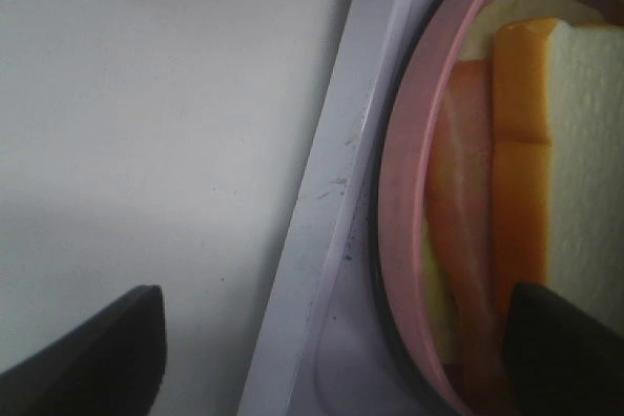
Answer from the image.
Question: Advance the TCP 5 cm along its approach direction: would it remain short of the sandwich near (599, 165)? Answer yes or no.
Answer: Yes.

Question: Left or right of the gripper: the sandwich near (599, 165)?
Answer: right

